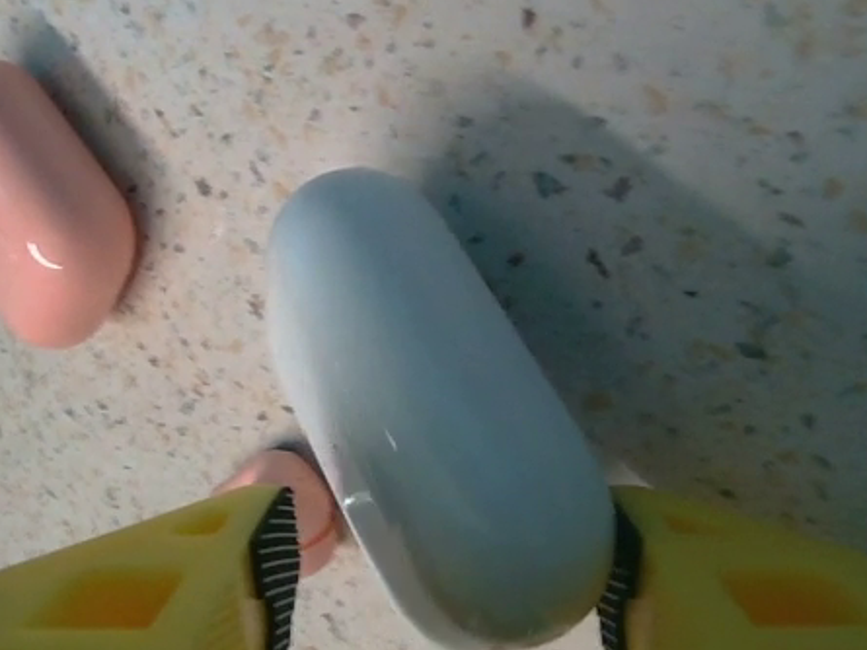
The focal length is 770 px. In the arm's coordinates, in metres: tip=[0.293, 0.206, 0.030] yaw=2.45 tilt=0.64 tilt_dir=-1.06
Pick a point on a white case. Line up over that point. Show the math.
White case: pixel (429, 390)
Going straight down, the gripper lands at: (442, 524)
Gap right in the image ≈ 0.006 m
Gap up in the image ≈ 0.023 m
Image right, in the arm's axes = (cos(yaw), sin(yaw)) = (cos(2.45), sin(2.45)) = (-0.770, 0.638)
Image up, in the arm's axes = (-sin(yaw), cos(yaw)) = (-0.638, -0.770)
Move = gap right * image right + gap up * image up = 0.006 * (-0.770, 0.638) + 0.023 * (-0.638, -0.770) = (-0.019, -0.014) m
Target = tip + move = (0.293, 0.206) + (-0.019, -0.014) = (0.274, 0.192) m
Length of the move = sqrt((-0.019)^2 + (-0.014)^2) = 0.024 m
Lined up before moving (within 0.02 m)? 0.024 >= 0.02, so no
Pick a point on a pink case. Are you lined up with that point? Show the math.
Pink case: pixel (26, 228)
Going straight down, the gripper lands at: (442, 524)
Gap right in the image ≈ -0.096 m
Gap up in the image ≈ 0.025 m
Image right, in the arm's axes = (cos(yaw), sin(yaw)) = (cos(2.45), sin(2.45)) = (-0.770, 0.638)
Image up, in the arm's axes = (-sin(yaw), cos(yaw)) = (-0.638, -0.770)
Move = gap right * image right + gap up * image up = -0.096 * (-0.770, 0.638) + 0.025 * (-0.638, -0.770) = (0.058, -0.080) m
Target = tip + move = (0.293, 0.206) + (0.058, -0.080) = (0.351, 0.126) m
Length of the move = sqrt(0.058^2 + (-0.080)^2) = 0.099 m
Lined up (within 0.02 m)? 0.099 >= 0.02, so no
